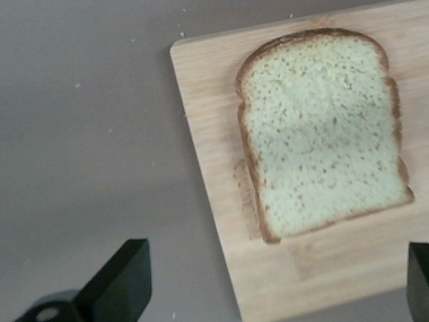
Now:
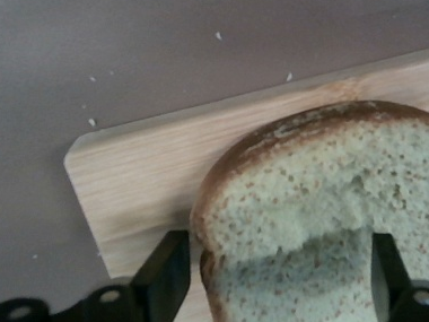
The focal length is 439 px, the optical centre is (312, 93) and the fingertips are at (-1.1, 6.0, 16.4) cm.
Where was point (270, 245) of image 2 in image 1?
[275, 101]
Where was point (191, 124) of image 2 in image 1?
[236, 35]
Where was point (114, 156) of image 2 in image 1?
[195, 49]
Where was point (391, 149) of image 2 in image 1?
[342, 53]
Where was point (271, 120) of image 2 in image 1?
[279, 36]
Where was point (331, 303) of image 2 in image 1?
[308, 142]
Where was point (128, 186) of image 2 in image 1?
[201, 67]
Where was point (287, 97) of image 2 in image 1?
[288, 24]
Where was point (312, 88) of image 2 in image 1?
[302, 20]
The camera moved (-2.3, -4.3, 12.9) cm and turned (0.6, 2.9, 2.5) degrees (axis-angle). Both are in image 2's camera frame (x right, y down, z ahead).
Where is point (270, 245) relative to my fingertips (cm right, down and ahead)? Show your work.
Match in image 1: (275, 101)
Lens distortion: small
With the camera's turn undone = (275, 101) rotated by (-0.6, -2.9, -2.5) degrees = (253, 108)
Shift in y = 108 - 245 = -137 px
Pixels from centre = 108 - 93 = 15 px
Depth = (focal length * move down - pixels from centre * move ahead) / shift = (439 * (-4.3) - 15 * 12.9) / (-137) = (-1887.7 - 193.5) / (-137) = -2081.2 / (-137) = 15.2 cm
Right of the camera = (x - centre x) * depth / focal length = (270 - 312) * 15.2 / 439 = -1.5 cm
Down from the camera = (y - centre y) * depth / focal length = (245 - 93) * 15.2 / 439 = 5.3 cm
From the fingertips = (right, down, depth) - fingertips = (-1.5, 5.3, 15.2) - (-1.1, 6.0, 16.4) = (-0.4, -0.7, -1.2) cm
Between the fingers? yes
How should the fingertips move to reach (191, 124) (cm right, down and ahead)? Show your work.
Match in image 1: (236, 35)
Lens distortion: small
With the camera's turn undone = (236, 35) rotated by (-0.6, -2.9, -2.5) degrees = (211, 43)
Shift in y = 43 - 124 = -81 px
Pixels from centre = 43 - 93 = -50 px
Depth = (focal length * move down - pixels from centre * move ahead) / shift = (439 * (-4.3) - (-50) * 12.9) / (-81) = (-1887.7 - (-645)) / (-81) = -1242.7 / (-81) = 15.3 cm
Right of the camera = (x - centre x) * depth / focal length = (191 - 312) * 15.3 / 439 = -4.2 cm
Down from the camera = (y - centre y) * depth / focal length = (124 - 93) * 15.3 / 439 = 1.1 cm
From the fingertips = (right, down, depth) - fingertips = (-4.2, 1.1, 15.3) - (-1.1, 6.0, 16.4) = (-3.1, -4.9, -1.1) cm
Between the fingers? no
